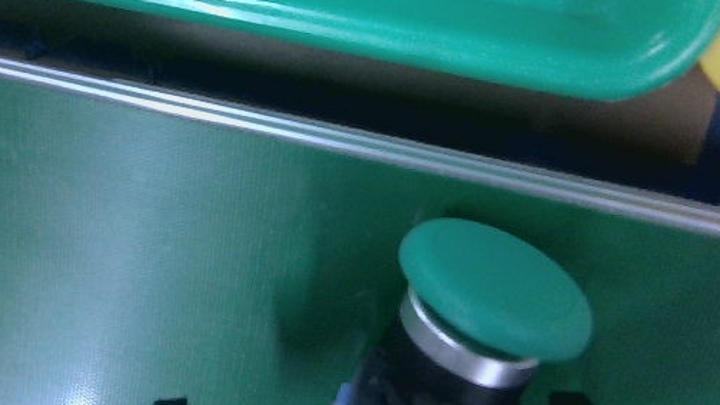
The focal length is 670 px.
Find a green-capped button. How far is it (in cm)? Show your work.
Location: (490, 284)
Opposite edges: (402, 242), (589, 336)
Span in pixels = √((589 - 402)² + (336 - 242)²) = 209 px
Actual span ≈ 4.1 cm
Depth = focal length · actual span / span in pixels = 670 · 4.1 / 209 = 13.1 cm
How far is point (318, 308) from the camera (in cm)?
16.1
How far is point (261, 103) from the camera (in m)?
0.22
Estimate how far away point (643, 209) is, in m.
0.14
